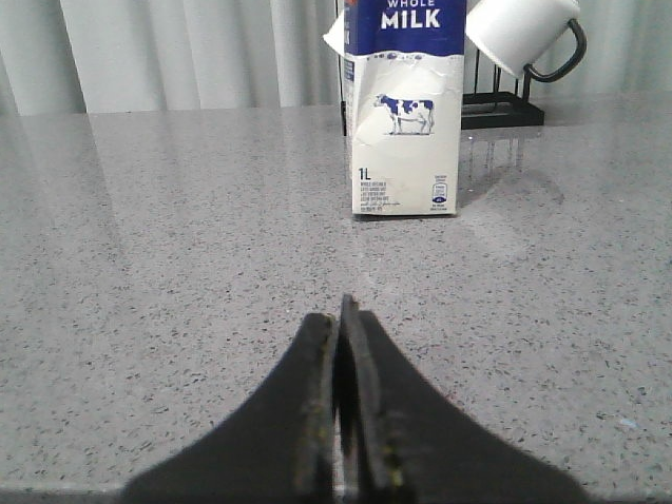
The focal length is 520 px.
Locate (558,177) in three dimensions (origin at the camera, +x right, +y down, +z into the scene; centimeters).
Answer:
(18.6, -6.2, 43.2)

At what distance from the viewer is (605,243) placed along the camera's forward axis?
32.6 cm

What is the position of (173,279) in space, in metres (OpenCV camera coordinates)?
(-0.098, 0.017, 0.314)

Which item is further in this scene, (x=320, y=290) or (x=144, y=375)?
(x=320, y=290)

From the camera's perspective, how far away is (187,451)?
65 mm

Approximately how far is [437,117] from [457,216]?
7.5 cm

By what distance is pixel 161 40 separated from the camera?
0.729 metres

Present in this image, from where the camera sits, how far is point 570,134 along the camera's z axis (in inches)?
21.41

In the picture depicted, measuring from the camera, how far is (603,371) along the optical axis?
0.223 meters

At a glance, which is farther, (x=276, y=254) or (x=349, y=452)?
(x=276, y=254)

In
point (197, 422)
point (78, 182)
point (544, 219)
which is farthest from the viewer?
point (78, 182)

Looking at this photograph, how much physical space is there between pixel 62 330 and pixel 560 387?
0.792ft

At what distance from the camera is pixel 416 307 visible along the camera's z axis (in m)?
0.274

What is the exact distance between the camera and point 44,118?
75.5cm

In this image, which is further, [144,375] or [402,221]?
[402,221]

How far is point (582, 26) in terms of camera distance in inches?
27.95

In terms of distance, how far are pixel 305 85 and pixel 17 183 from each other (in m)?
0.407

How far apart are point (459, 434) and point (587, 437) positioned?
15.2cm

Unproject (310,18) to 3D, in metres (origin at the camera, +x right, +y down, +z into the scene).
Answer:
(-0.036, -0.329, 0.718)

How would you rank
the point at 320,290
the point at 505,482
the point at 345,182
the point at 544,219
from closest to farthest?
the point at 505,482 → the point at 320,290 → the point at 544,219 → the point at 345,182

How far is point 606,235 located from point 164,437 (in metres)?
0.284

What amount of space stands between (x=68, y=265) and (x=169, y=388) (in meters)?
0.157

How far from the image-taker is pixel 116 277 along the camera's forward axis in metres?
0.321
